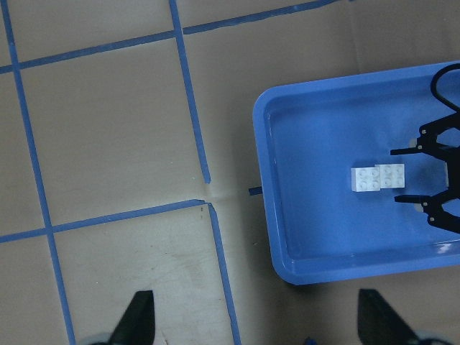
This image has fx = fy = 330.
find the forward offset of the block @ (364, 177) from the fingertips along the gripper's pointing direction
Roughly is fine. 12 inches along the approach axis.
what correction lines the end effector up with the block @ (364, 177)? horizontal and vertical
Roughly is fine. Roughly 6 inches right and 1 inch up.
